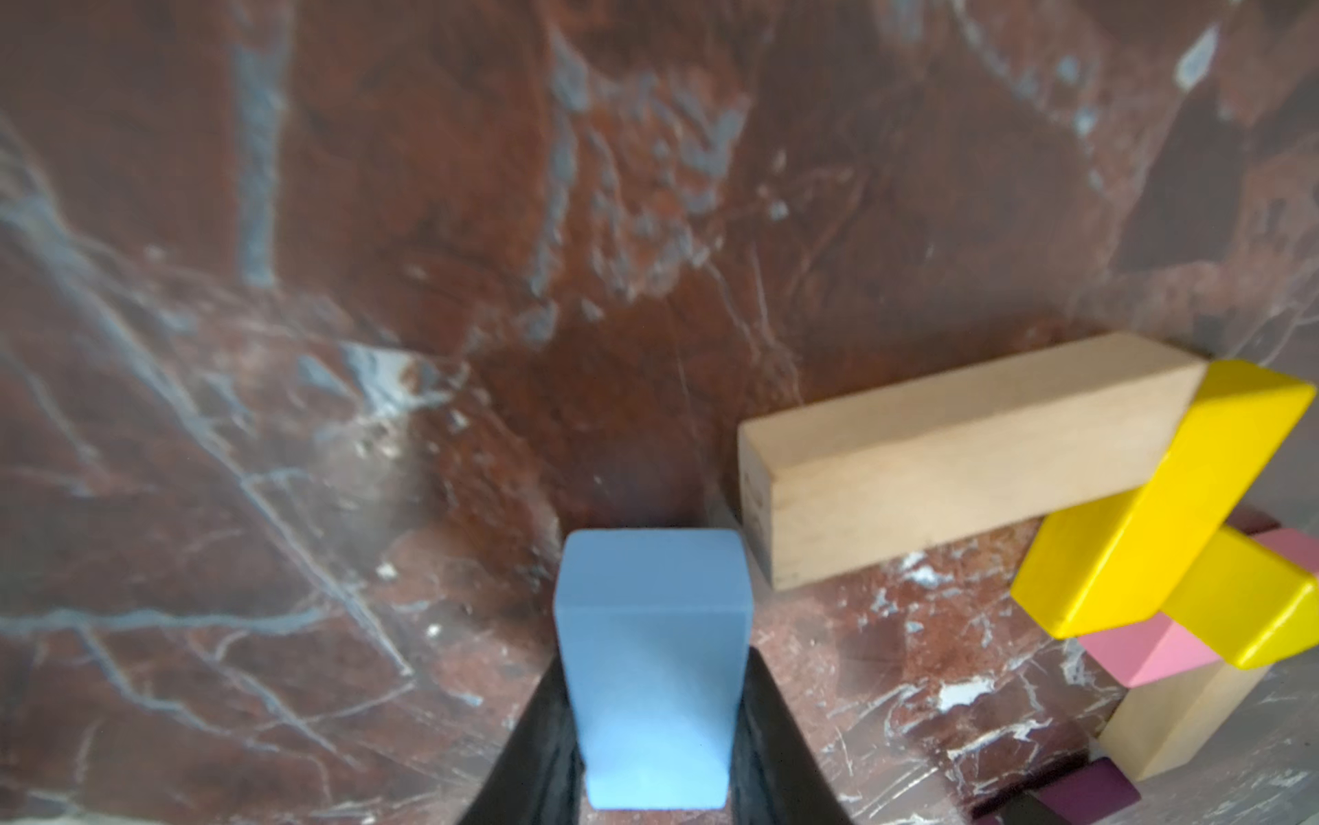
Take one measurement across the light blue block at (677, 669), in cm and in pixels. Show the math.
Physical size ≈ 2.9 cm
Edges: (565, 669), (745, 669)
Size in the image = 745 - 565 = 180 px
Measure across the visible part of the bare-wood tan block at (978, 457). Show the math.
Physical size ≈ 2.7 cm
Edges: (955, 370), (997, 527)
Size in the image = √((997 - 955)² + (527 - 370)²) = 163 px
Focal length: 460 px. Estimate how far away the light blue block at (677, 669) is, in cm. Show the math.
Depth = focal length × physical size / size in the image = 460 × 2.9 / 180 = 7.4 cm
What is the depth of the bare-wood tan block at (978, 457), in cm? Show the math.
Depth = focal length × physical size / size in the image = 460 × 2.7 / 163 = 7.6 cm
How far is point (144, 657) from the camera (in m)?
0.075
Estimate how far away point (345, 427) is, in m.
0.064
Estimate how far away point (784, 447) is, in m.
0.070
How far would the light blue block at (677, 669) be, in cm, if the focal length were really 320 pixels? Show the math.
Depth = focal length × physical size / size in the image = 320 × 2.9 / 180 = 5.2 cm
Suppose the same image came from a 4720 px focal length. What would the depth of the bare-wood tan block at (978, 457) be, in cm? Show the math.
Depth = focal length × physical size / size in the image = 4720 × 2.7 / 163 = 78.2 cm
